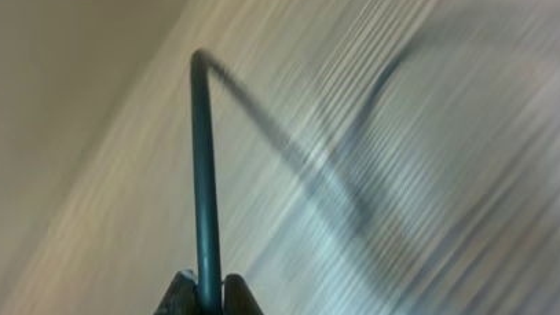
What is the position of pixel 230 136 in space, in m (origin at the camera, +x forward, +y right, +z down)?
(0.328, -0.037, -0.015)

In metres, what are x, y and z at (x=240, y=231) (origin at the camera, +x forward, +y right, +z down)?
(0.319, -0.029, 0.052)

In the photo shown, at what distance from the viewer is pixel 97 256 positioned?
34.9 cm

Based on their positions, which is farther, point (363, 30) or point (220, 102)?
point (220, 102)

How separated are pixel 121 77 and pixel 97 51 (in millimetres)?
41

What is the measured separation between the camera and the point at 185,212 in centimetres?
33.2

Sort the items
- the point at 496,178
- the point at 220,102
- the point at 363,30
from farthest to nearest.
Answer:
the point at 220,102
the point at 363,30
the point at 496,178

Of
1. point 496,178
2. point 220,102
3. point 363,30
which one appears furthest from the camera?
point 220,102

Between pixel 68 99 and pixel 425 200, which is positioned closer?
pixel 425 200

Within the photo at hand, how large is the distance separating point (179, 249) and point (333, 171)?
12.7cm

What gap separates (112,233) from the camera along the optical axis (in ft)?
1.139

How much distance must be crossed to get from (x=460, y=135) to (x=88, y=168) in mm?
279

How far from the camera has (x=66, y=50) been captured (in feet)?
0.942

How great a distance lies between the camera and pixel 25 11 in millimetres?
246

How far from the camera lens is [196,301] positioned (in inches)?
3.06

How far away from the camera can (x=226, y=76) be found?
13.10 inches

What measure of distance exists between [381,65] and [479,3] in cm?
6.8

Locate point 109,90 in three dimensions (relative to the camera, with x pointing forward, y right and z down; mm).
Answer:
(345, -138, -54)

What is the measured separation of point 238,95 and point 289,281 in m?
0.135

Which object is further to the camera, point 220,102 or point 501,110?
point 220,102

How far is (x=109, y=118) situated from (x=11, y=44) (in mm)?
116

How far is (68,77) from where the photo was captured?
30.2 cm

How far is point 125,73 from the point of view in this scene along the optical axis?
35.0 centimetres
